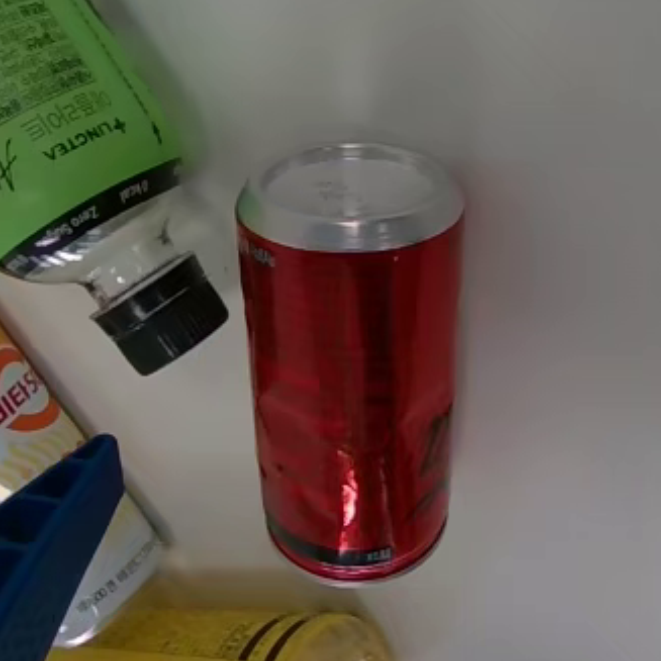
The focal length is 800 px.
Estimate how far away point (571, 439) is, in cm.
21.8
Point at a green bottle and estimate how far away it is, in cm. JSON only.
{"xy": [37, 134], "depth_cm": 18.6}
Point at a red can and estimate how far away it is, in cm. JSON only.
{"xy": [350, 288], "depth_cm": 16.2}
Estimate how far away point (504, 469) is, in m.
0.234
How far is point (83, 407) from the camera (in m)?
0.319
